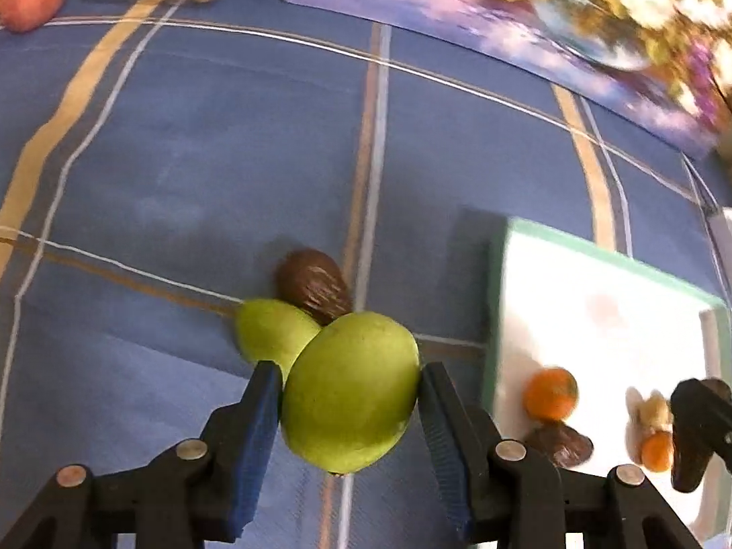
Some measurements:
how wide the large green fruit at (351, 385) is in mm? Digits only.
35
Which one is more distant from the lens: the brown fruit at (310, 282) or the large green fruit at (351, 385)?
brown fruit
